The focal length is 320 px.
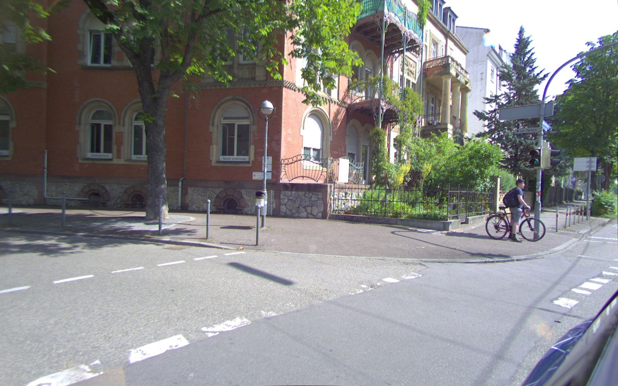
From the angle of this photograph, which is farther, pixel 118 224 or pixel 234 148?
pixel 234 148

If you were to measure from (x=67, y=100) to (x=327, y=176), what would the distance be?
12.2 metres

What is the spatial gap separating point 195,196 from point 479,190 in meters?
12.3

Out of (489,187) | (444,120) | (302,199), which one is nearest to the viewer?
(302,199)

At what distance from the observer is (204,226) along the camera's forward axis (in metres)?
9.53

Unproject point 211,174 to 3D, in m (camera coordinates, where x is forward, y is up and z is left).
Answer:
(13.54, 0.60, 3.96)

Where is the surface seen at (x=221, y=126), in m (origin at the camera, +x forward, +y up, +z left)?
(13.92, 2.63, 3.61)

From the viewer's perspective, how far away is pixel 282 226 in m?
10.2

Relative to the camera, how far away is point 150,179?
1050 cm

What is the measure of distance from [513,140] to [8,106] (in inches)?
1091

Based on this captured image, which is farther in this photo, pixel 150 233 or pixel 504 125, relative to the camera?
pixel 504 125

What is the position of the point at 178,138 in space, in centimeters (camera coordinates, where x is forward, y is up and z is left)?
(1402, 215, 556)

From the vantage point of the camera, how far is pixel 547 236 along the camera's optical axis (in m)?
10.6

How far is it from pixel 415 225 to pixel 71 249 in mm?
9725

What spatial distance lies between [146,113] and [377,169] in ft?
31.6

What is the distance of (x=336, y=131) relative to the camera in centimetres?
1541

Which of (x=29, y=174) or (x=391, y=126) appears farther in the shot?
(x=391, y=126)

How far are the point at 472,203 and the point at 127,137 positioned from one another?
15.6 metres

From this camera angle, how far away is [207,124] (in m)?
13.6

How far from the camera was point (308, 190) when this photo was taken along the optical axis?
12.4 m

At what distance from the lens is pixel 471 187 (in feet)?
47.4

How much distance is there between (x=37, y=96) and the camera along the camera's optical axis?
14.2m

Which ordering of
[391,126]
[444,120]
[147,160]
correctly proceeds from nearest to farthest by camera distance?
[147,160] → [391,126] → [444,120]
